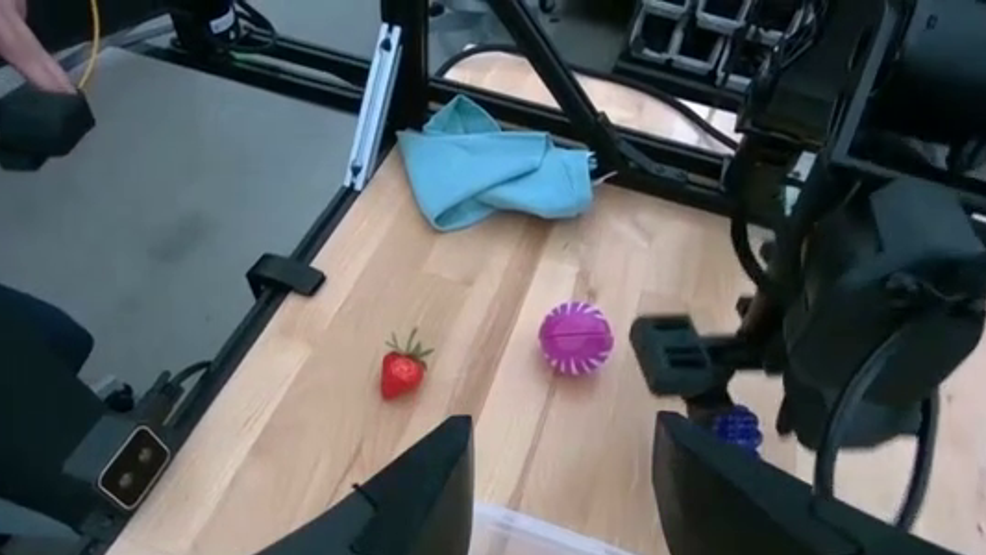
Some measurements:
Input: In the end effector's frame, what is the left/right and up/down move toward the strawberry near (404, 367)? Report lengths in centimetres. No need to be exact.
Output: It's 8 centimetres left and 12 centimetres down in the gripper's frame.
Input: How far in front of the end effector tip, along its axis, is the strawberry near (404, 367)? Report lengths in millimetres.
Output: 300 millimetres along the approach axis.
